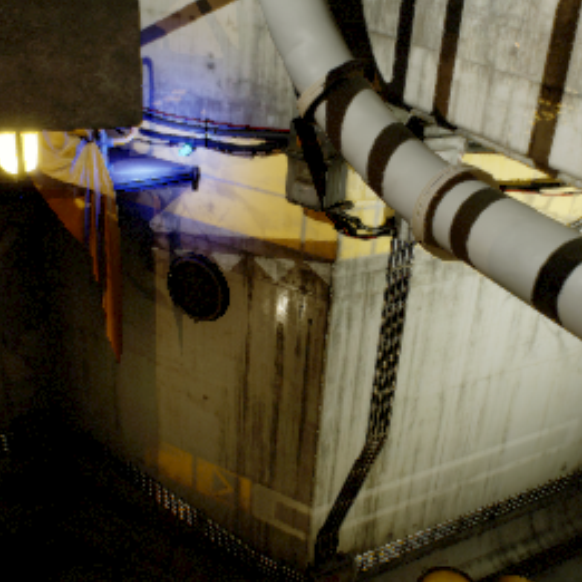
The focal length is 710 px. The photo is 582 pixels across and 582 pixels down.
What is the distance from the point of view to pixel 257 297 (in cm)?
798

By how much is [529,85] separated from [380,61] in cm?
173

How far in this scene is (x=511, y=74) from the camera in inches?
175

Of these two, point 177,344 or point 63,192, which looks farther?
point 177,344

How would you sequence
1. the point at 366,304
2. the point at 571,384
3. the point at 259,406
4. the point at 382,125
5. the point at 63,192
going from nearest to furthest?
1. the point at 382,125
2. the point at 63,192
3. the point at 366,304
4. the point at 259,406
5. the point at 571,384

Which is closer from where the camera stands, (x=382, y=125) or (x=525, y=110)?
(x=525, y=110)

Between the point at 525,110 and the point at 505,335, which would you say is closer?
the point at 525,110

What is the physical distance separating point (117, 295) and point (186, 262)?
33.9 inches

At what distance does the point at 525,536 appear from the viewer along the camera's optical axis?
36.8 feet

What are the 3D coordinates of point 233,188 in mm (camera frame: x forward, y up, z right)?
(7544, 1121, -609)

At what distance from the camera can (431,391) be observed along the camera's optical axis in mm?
8872

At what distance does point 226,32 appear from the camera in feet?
22.4

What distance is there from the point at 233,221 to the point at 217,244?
38cm

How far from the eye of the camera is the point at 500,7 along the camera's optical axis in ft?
14.5

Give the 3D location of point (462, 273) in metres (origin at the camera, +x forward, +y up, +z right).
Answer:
(8.17, 0.24, 1.99)

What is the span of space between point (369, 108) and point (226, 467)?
18.7ft

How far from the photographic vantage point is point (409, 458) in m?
9.27

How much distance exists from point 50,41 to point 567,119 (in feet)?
12.0

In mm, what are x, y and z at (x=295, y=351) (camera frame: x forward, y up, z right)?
(8012, -629, 60)

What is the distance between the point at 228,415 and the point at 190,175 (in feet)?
10.0

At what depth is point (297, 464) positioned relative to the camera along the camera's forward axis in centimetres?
869

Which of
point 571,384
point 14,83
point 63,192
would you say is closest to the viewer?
point 14,83

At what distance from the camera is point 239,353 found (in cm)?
845
